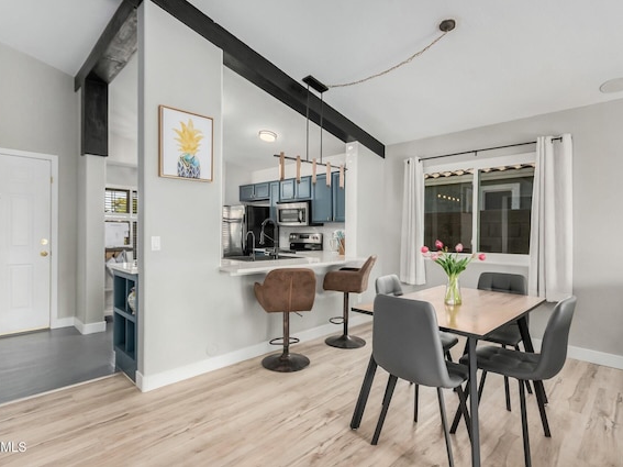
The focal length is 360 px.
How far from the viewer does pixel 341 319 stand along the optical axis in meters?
4.42

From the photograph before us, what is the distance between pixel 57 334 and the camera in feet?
13.3

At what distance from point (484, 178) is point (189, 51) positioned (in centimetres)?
344

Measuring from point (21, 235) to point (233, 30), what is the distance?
3387 mm

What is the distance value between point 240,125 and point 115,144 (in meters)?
2.03

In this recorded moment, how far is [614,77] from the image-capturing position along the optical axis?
3.09 metres

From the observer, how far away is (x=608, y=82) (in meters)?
3.16

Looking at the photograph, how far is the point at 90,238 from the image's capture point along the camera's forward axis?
13.8ft

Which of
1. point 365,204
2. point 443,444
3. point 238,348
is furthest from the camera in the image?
point 365,204

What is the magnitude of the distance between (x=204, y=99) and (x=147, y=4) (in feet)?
2.50

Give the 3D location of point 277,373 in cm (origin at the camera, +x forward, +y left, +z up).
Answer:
(310, 30, -121)

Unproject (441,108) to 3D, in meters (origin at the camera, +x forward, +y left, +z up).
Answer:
(3.91, -1.40, 1.36)

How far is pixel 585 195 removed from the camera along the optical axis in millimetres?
3534

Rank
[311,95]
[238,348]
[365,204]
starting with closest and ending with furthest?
[238,348] < [311,95] < [365,204]

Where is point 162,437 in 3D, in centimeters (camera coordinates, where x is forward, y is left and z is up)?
(211, 90, -122)

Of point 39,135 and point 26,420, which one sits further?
point 39,135

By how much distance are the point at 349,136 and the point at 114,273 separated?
303cm

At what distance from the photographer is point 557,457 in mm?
2018

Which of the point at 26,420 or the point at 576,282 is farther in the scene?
the point at 576,282

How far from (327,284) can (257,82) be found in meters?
2.22

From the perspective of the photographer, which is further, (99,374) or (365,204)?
(365,204)

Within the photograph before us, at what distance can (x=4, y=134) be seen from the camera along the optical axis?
3898 millimetres

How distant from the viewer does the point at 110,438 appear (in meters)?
2.08
